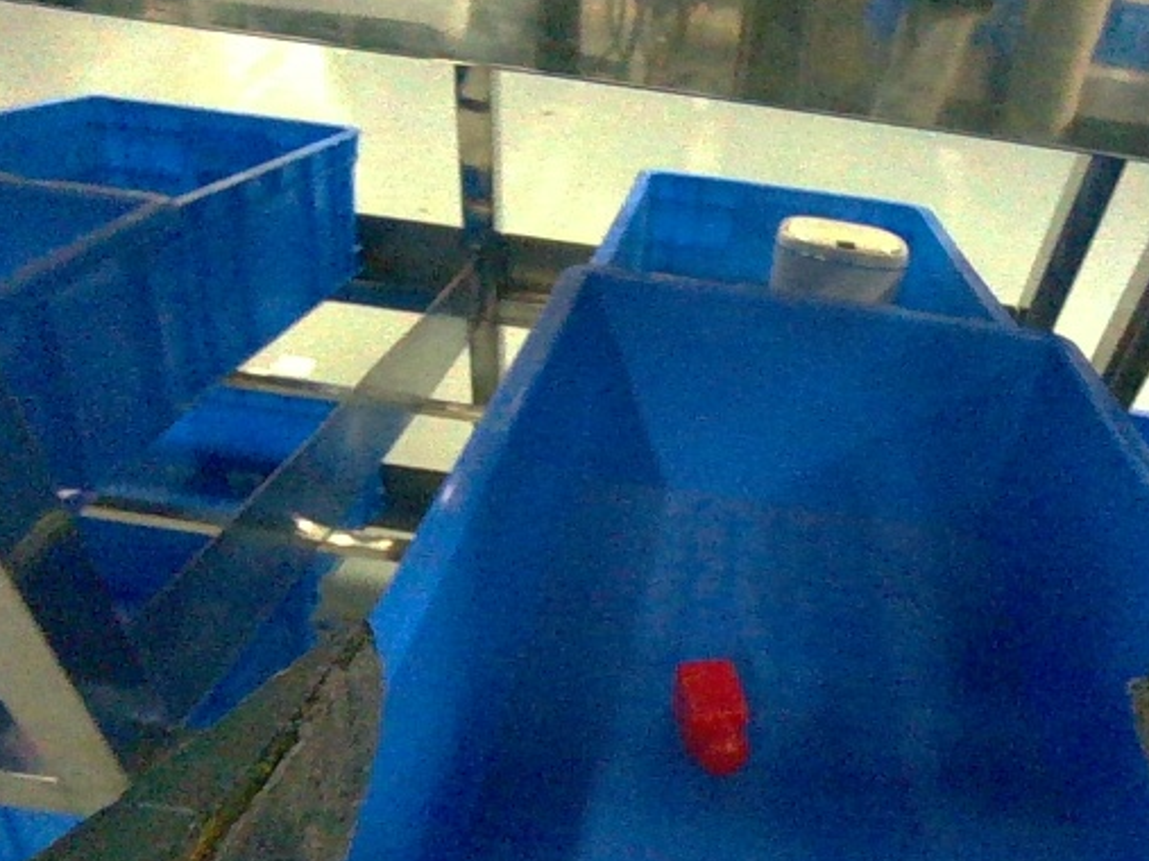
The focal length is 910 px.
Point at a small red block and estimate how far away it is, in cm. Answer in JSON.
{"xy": [710, 714], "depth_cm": 47.8}
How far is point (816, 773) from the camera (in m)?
0.500
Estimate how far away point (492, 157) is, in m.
0.972
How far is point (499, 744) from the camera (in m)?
0.493
